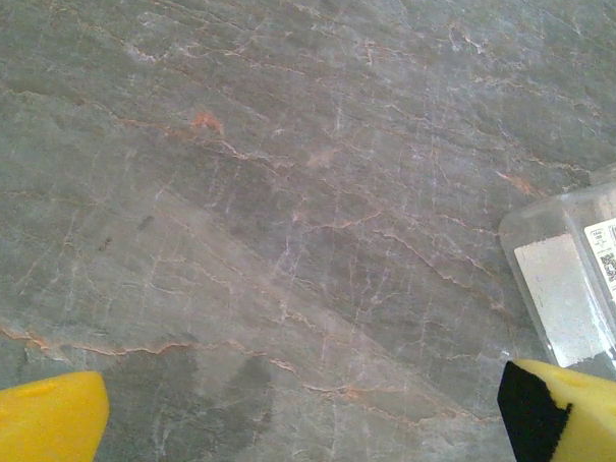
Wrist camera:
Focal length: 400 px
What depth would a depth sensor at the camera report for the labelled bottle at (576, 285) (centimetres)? 24.3
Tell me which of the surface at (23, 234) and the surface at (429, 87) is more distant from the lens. surface at (429, 87)
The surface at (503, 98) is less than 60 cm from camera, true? Yes
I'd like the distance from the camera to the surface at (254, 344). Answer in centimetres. 21.5
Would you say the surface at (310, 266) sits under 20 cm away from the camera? No
